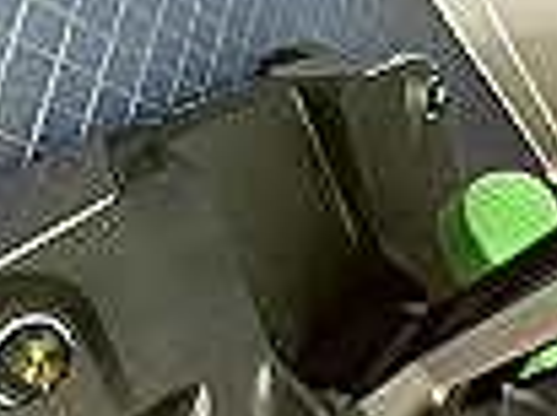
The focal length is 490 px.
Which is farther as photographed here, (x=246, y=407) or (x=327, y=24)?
(x=327, y=24)

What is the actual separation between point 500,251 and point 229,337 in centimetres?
28.4

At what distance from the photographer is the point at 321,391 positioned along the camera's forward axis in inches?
18.49

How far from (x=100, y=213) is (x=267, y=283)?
200 millimetres

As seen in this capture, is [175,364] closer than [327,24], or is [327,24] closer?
[175,364]

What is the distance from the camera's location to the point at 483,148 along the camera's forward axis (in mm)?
1413

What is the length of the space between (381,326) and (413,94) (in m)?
0.29

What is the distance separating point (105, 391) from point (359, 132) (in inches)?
14.16

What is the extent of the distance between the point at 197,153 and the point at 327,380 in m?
0.26

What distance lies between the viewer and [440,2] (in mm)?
1154

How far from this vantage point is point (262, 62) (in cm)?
74.6

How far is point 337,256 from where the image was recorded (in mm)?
551

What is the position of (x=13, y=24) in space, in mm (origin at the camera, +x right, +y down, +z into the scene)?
(-278, -193, 505)

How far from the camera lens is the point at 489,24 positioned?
4.005ft

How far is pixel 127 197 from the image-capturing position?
1.121 ft

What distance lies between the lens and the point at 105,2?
570mm

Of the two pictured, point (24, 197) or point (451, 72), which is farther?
point (451, 72)

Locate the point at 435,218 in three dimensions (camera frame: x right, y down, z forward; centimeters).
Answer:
(20.9, 1.5, 65.0)

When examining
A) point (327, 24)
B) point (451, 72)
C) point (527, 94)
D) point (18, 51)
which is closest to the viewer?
point (18, 51)

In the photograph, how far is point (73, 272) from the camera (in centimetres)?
30.9

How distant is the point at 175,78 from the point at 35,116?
0.19 m

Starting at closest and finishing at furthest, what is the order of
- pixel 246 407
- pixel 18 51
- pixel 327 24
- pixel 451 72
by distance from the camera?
pixel 246 407
pixel 18 51
pixel 327 24
pixel 451 72

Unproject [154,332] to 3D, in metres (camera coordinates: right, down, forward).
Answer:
(-0.090, 0.091, 0.348)
